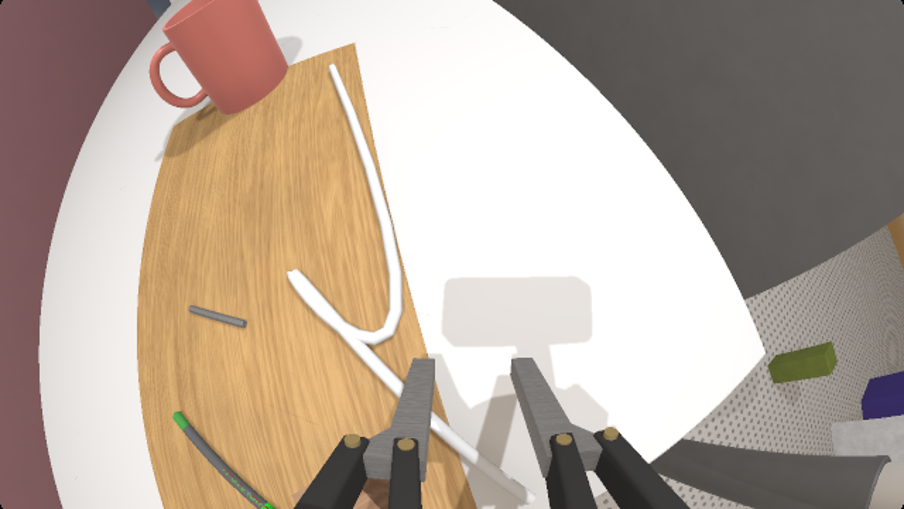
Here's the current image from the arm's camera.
<question>From where this photo was taken, how far away is the driver bit at column 218, row 317, in centimetres?</question>
<answer>roughly 15.4 cm</answer>
<question>how far till the fingertips are even with the mug at column 222, row 54
Report lengths in centimetres.</question>
<answer>roughly 7.2 cm</answer>
<question>What planar move lines the claw up with the driver bit at column 218, row 317, no forward motion, in centimetres?</question>
<answer>14.9 cm to the left and 0.8 cm up</answer>
<question>Say the move that gets the fingers lined up with the pen at column 221, row 464. Report lengths in centimetres.</question>
<answer>13.9 cm to the left and 6.5 cm down</answer>
<question>Given the gripper's current pointing direction, how far ahead of the fingertips is the point at column 448, row 167, in centimetres?</question>
<answer>roughly 7.0 cm</answer>
